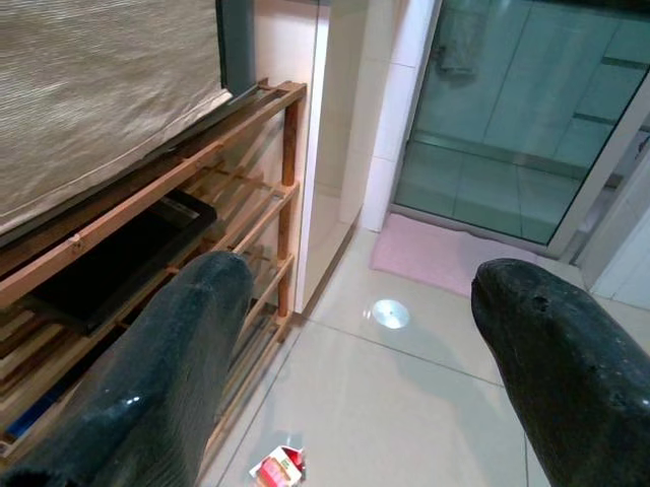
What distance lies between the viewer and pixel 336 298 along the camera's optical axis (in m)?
1.115

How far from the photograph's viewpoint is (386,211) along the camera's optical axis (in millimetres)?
1337

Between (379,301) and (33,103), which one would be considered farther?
(379,301)

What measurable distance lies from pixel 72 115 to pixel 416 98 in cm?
104.4

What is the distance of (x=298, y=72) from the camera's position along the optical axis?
2.142 ft

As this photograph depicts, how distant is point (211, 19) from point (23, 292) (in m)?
0.306

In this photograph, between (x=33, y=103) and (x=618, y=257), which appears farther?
(x=618, y=257)

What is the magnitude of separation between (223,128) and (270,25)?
23.5cm

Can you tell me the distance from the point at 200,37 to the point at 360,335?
79.6 centimetres

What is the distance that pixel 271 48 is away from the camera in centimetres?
64.2

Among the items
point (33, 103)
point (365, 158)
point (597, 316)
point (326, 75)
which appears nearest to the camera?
point (597, 316)

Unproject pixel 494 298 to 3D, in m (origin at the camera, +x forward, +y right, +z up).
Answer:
(0.089, 0.038, -0.013)

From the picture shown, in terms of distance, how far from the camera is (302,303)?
94.9 cm

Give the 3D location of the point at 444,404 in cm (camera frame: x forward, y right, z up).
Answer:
(90.9, 27.5, -37.1)

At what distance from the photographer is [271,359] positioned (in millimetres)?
957

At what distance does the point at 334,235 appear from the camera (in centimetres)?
105.0

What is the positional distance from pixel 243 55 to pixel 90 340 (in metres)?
0.375

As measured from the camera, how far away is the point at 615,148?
3.621 feet

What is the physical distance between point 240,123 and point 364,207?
83.6 cm

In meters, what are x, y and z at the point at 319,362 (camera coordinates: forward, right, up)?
(0.960, -0.005, -0.292)

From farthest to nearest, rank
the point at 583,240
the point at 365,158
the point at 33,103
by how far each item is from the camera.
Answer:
the point at 583,240
the point at 365,158
the point at 33,103

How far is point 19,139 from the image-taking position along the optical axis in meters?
0.266

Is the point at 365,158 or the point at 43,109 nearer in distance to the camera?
the point at 43,109
